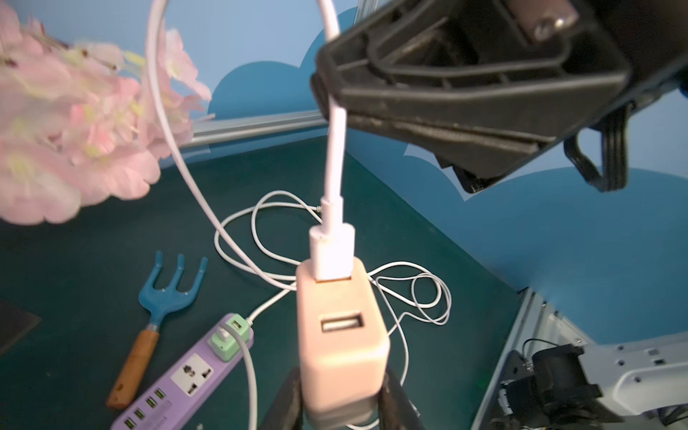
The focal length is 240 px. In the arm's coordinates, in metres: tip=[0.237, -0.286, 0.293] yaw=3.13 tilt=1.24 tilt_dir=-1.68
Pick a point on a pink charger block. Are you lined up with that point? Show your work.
Pink charger block: at (340, 335)
Where the gripper would land if lowered straight down: (339, 370)
Offset right in the image ≈ -0.009 m
Offset up in the image ≈ 0.000 m
Image right, in the arm's axes = (cos(yaw), sin(yaw)) = (cos(3.13), sin(3.13)) = (-1.000, 0.012)
Image up, in the arm's axes = (-sin(yaw), cos(yaw)) = (-0.012, -1.000)
Move = offset right · image right + offset up · image up = -0.009 · (-1.000, 0.012) + 0.000 · (-0.012, -1.000) = (0.009, 0.000) m
New position = tip + move = (0.237, -0.286) + (0.009, 0.000) = (0.246, -0.286) m
Length of the move = √(0.009² + 0.000²) = 0.009 m
Lined up (within 0.02 m)? 0.009 < 0.02, so yes
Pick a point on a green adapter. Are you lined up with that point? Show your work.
Green adapter: at (224, 348)
Where the gripper would land if lowered straight down: (339, 370)
Offset right in the image ≈ -0.075 m
Offset up in the image ≈ 0.074 m
Image right, in the arm's axes = (cos(yaw), sin(yaw)) = (cos(3.13), sin(3.13)) = (-1.000, 0.012)
Image up, in the arm's axes = (-sin(yaw), cos(yaw)) = (-0.012, -1.000)
Move = offset right · image right + offset up · image up = -0.075 · (-1.000, 0.012) + 0.074 · (-0.012, -1.000) = (0.074, -0.075) m
New position = tip + move = (0.237, -0.286) + (0.074, -0.075) = (0.311, -0.361) m
Length of the move = √(0.074² + (-0.075)²) = 0.105 m
Lined up (within 0.02 m)? 0.105 ≥ 0.02, so no
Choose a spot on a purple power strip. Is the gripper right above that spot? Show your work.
Purple power strip: at (178, 375)
Where the gripper would land if lowered straight down: (339, 370)
Offset right in the image ≈ -0.119 m
Offset up in the image ≈ 0.051 m, after correcting for the viewing angle (in raw pixels, the point is below the landing spot)
Image right, in the arm's axes = (cos(yaw), sin(yaw)) = (cos(3.13), sin(3.13)) = (-1.000, 0.012)
Image up, in the arm's axes = (-sin(yaw), cos(yaw)) = (-0.012, -1.000)
Move = offset right · image right + offset up · image up = -0.119 · (-1.000, 0.012) + 0.051 · (-0.012, -1.000) = (0.118, -0.052) m
New position = tip + move = (0.237, -0.286) + (0.118, -0.052) = (0.355, -0.338) m
Length of the move = √(0.118² + (-0.052)²) = 0.129 m
Lined up (within 0.02 m)? 0.129 ≥ 0.02, so no
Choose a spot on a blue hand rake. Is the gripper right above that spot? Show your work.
Blue hand rake: at (163, 297)
Where the gripper would land if lowered straight down: (339, 370)
Offset right in the image ≈ -0.180 m
Offset up in the image ≈ 0.143 m
Image right, in the arm's axes = (cos(yaw), sin(yaw)) = (cos(3.13), sin(3.13)) = (-1.000, 0.012)
Image up, in the arm's axes = (-sin(yaw), cos(yaw)) = (-0.012, -1.000)
Move = offset right · image right + offset up · image up = -0.180 · (-1.000, 0.012) + 0.143 · (-0.012, -1.000) = (0.178, -0.145) m
New position = tip + move = (0.237, -0.286) + (0.178, -0.145) = (0.415, -0.431) m
Length of the move = √(0.178² + (-0.145)²) = 0.230 m
Lined up (within 0.02 m)? 0.230 ≥ 0.02, so no
